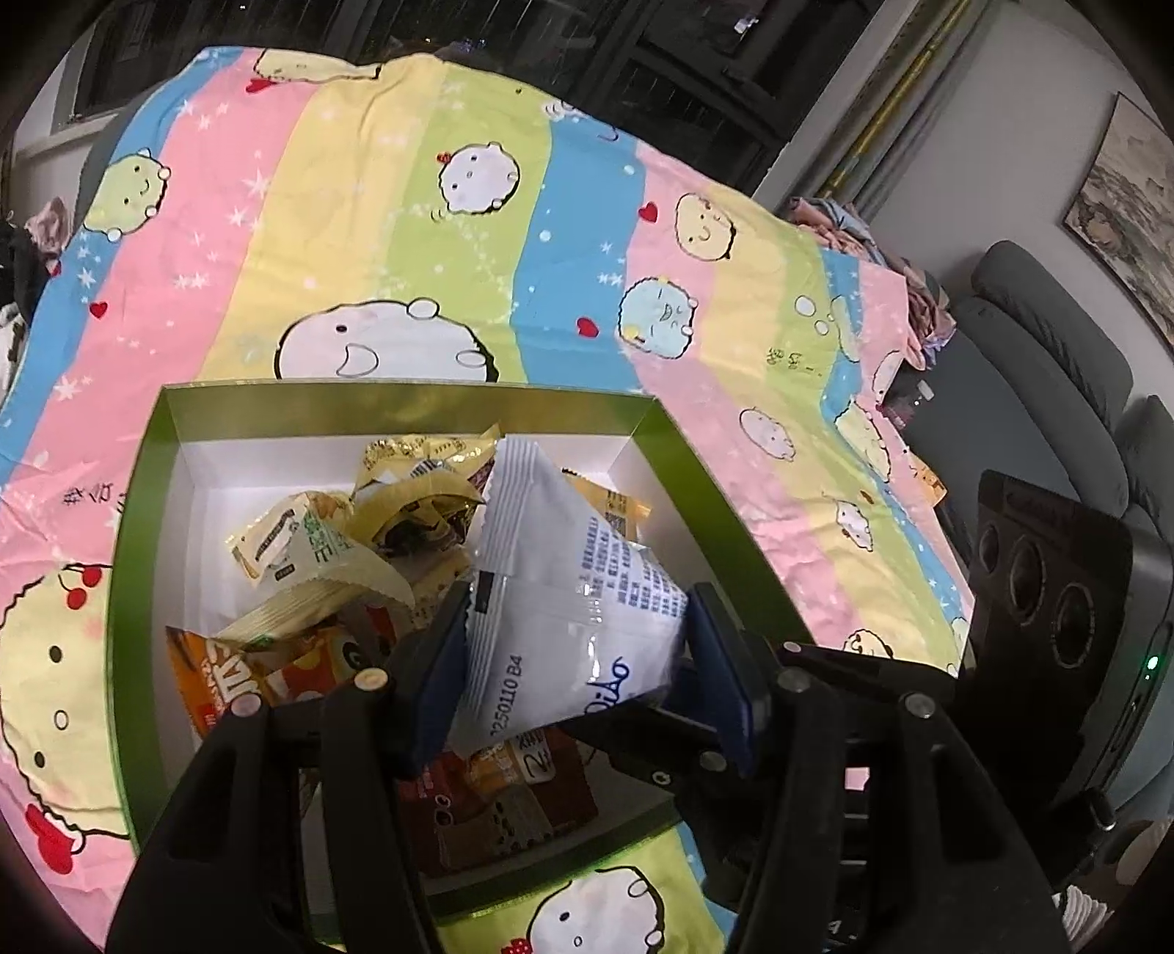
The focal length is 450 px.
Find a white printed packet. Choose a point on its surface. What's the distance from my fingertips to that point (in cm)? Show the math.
Where the fingertips would meet: pixel (587, 596), depth ≈ 13.1 cm
White printed packet: pixel (558, 544), depth ≈ 10.1 cm
Forward = object depth − fingertip depth = 10.1 − 13.1 = -3.0 cm
Right of the fingertips ≈ -0.6 cm
Down from the fingertips ≈ -2.0 cm
Total distance = √(forward² + right² + down²) = √((-3.0)² + (-0.6)² + (-2.0)²) = 3.7 cm
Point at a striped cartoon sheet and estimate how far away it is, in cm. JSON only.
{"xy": [441, 221], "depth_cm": 32.6}
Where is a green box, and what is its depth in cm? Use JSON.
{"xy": [412, 393], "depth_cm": 19.1}
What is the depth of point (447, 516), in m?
0.18
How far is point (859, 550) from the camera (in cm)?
39.9
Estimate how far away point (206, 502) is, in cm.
16.5
